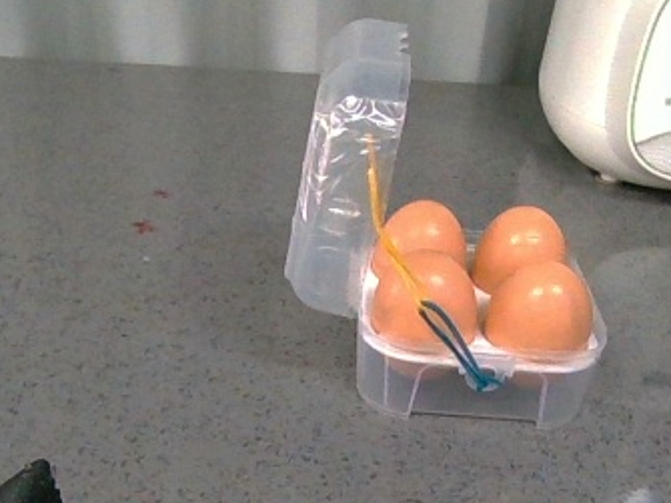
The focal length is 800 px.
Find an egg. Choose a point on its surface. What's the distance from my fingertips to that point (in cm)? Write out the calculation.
Where the fingertips would meet: pixel (383, 491), depth ~ 10.2 cm
Egg: pixel (539, 309), depth ~ 30.8 cm
Ahead = object depth - fingertip depth = 30.8 - 10.2 = 20.6 cm
Right of the fingertips ~ 7.9 cm
Down from the fingertips ~ -2.6 cm
Total distance = sqrt(ahead**2 + right**2 + down**2) = sqrt(20.6**2 + 7.9**2 + (-2.6)**2) = 22.2 cm
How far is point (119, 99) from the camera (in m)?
0.674
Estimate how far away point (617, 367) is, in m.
0.367
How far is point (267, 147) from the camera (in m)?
0.588
